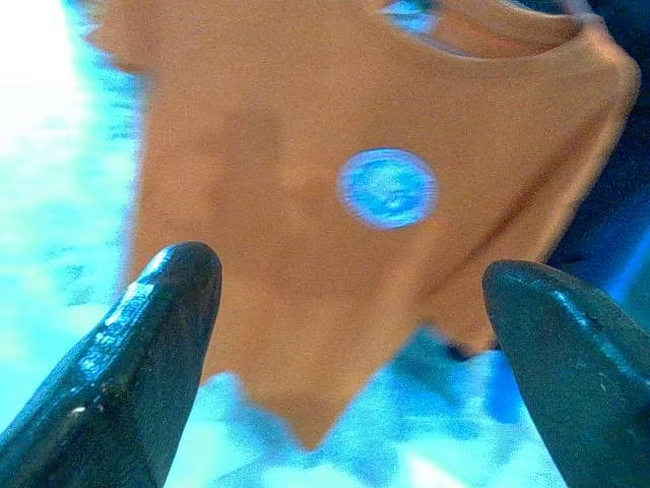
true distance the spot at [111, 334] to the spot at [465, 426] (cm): 89.9
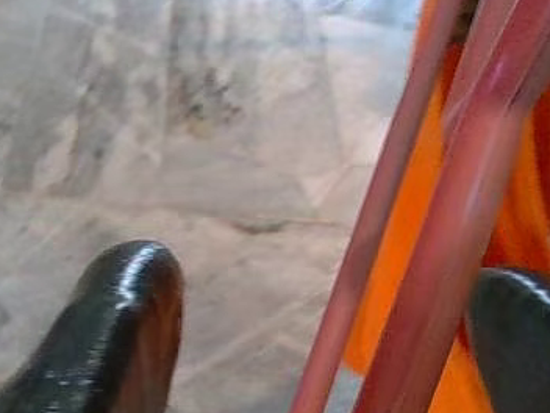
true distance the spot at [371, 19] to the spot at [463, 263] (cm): 119.1
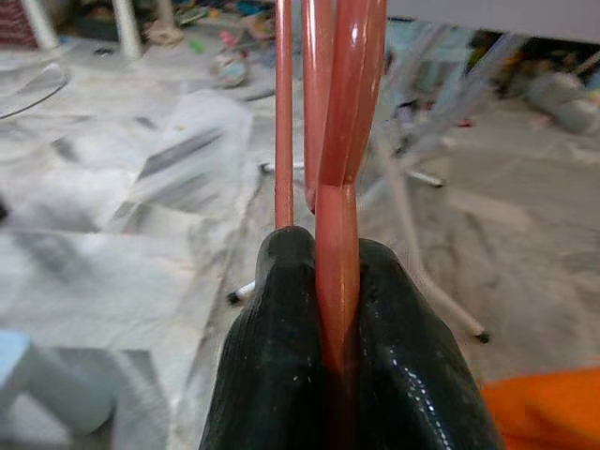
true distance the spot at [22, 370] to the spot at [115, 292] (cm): 39.4
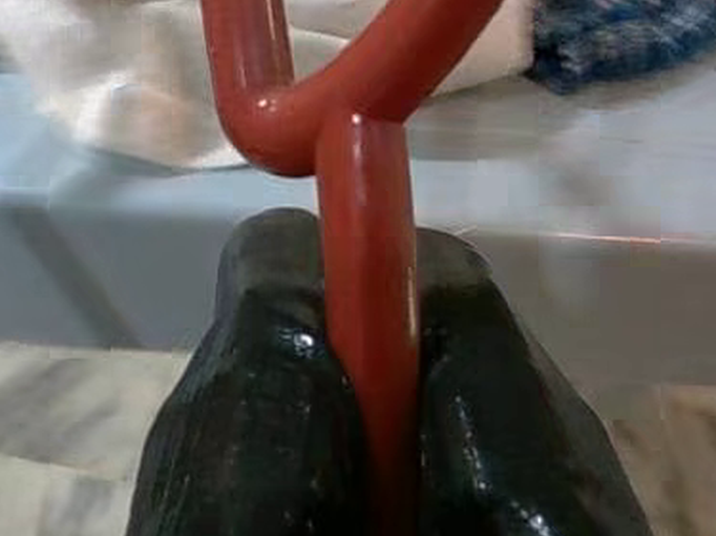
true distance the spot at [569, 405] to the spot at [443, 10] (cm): 3.3
